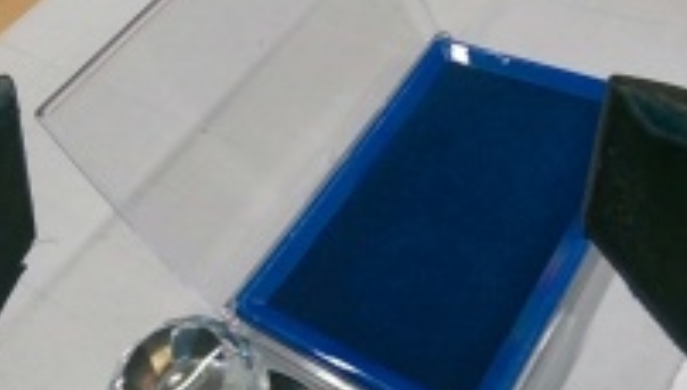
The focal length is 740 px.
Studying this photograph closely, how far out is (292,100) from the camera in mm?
249

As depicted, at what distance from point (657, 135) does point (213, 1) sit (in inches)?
6.12

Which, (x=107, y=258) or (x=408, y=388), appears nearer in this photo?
(x=408, y=388)

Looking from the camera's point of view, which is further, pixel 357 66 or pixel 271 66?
pixel 357 66

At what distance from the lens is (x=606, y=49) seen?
28.8 cm

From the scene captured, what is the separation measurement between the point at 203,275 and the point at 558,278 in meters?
0.11

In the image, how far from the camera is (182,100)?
215mm

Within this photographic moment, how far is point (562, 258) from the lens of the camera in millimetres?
219

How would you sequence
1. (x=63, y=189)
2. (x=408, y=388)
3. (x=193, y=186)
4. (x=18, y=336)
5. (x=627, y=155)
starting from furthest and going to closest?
(x=63, y=189), (x=18, y=336), (x=193, y=186), (x=408, y=388), (x=627, y=155)

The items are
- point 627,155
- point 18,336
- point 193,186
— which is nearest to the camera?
point 627,155

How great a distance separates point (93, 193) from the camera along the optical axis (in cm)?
28.6

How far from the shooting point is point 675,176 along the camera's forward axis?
9.1 centimetres

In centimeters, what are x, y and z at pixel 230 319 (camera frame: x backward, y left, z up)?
(-22.8, 3.5, -3.8)

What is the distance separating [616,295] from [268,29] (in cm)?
13.3

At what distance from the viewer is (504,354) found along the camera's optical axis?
0.672 ft

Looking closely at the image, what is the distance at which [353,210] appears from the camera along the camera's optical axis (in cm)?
24.1

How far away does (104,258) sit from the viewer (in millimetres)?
266

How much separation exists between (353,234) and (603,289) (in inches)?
2.96

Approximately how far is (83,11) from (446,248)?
244 mm

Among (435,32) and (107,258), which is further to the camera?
(435,32)

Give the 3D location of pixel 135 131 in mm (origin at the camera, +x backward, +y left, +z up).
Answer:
(-205, 59, 18)

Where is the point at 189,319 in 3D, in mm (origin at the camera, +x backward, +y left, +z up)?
(-159, 34, -27)

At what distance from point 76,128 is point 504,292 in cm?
12.7
